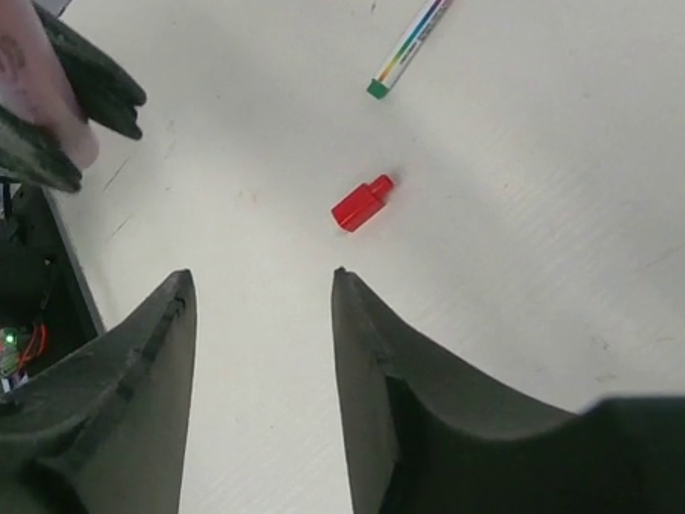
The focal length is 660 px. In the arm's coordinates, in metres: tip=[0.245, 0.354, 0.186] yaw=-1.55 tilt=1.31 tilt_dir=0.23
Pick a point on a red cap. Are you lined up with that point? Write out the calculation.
Red cap: at (362, 202)
Where the gripper would land if it went straight down: (520, 356)
Gap right in the image ≈ -0.065 m
Gap up in the image ≈ 0.081 m
Image right, in the arm's axes = (cos(yaw), sin(yaw)) = (cos(-1.55), sin(-1.55)) = (0.021, -1.000)
Image up, in the arm's axes = (-sin(yaw), cos(yaw)) = (1.000, 0.021)
Move = gap right × image right + gap up × image up = -0.065 × (0.021, -1.000) + 0.081 × (1.000, 0.021) = (0.080, 0.067) m
Target = tip + move = (0.245, 0.354) + (0.080, 0.067) = (0.325, 0.421) m
Length of the move = √(0.080² + 0.067²) = 0.104 m
Lined up (within 0.02 m)? 0.104 ≥ 0.02, so no
